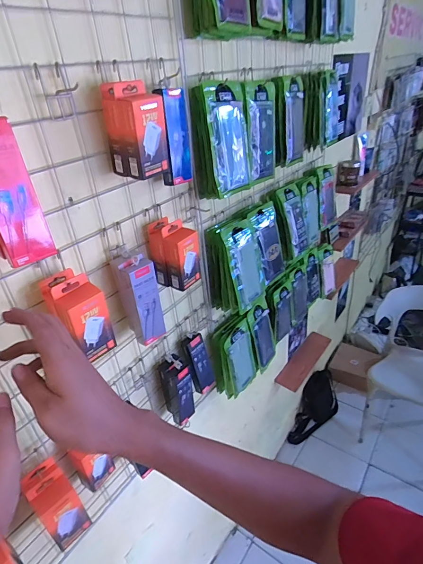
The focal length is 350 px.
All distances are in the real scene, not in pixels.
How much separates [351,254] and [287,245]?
1166 mm

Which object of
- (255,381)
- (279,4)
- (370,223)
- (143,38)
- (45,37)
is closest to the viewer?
(45,37)

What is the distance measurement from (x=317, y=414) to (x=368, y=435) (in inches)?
10.61

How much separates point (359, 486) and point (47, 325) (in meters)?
1.86

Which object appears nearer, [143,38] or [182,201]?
[143,38]

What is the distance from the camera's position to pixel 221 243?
30.69 inches

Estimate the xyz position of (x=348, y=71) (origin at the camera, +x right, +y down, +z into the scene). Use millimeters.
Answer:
(484, -742, 1217)

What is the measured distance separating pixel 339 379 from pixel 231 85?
180.7 cm

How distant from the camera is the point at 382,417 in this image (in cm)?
190.9

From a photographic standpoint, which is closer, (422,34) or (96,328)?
(96,328)

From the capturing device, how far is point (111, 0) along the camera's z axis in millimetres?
482

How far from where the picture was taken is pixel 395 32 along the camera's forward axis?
153.3cm

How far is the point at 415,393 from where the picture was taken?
1.52 m

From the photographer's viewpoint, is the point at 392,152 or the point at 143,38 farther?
the point at 392,152

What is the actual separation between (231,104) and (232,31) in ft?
0.38

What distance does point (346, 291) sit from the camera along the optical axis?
2.17 meters

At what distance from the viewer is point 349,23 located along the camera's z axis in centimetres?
96.4

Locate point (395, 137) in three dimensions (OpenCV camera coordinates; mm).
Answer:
(980, -768, 1843)

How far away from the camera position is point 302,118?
3.084 feet

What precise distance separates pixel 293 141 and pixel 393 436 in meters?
1.64

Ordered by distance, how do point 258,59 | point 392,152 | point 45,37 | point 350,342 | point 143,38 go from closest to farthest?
point 45,37
point 143,38
point 258,59
point 392,152
point 350,342

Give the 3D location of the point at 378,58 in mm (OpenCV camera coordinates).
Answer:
(689, -924, 1429)

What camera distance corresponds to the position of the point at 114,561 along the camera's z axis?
0.86m
